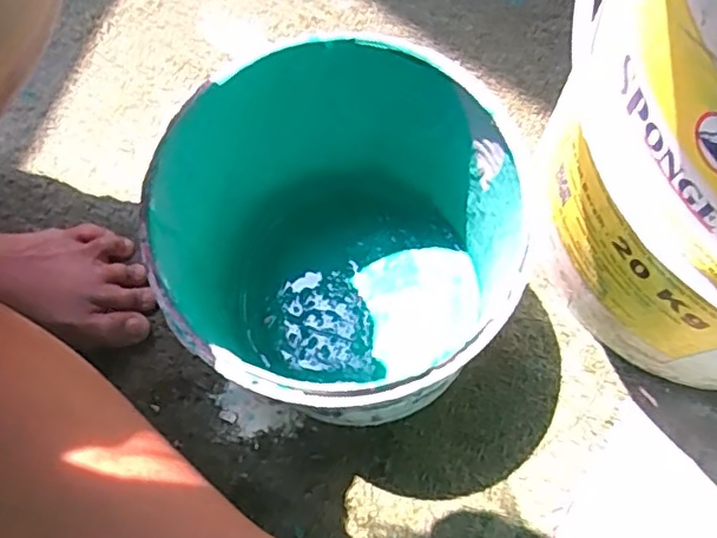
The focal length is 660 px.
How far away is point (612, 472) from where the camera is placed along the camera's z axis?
1.465 feet

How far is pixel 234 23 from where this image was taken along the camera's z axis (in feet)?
1.84

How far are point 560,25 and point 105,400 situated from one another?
1.512 feet

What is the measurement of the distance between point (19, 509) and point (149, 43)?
433 millimetres

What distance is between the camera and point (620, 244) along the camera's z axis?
34.2cm

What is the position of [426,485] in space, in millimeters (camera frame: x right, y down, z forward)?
(46, 146, 444)

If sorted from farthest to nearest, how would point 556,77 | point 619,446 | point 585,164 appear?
point 556,77
point 619,446
point 585,164

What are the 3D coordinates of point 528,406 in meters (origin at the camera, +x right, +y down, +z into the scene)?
(0.119, 0.096, 0.455)

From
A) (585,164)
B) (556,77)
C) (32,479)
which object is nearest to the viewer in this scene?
(32,479)

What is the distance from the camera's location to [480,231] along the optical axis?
0.42m

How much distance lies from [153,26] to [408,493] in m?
0.43

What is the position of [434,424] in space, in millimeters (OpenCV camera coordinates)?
(53, 107, 453)

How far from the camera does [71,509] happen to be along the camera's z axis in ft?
0.75

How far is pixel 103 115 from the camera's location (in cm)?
54.6

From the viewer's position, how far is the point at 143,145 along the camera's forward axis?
53.8 cm

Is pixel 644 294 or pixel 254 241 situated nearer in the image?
pixel 644 294

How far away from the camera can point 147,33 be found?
0.56m

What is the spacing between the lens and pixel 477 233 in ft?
1.42

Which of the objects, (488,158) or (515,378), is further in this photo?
(515,378)

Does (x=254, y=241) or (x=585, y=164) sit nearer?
(x=585, y=164)

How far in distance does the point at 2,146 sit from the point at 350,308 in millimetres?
311

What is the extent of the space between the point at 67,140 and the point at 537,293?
38.9 centimetres

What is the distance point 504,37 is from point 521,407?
12.11 inches
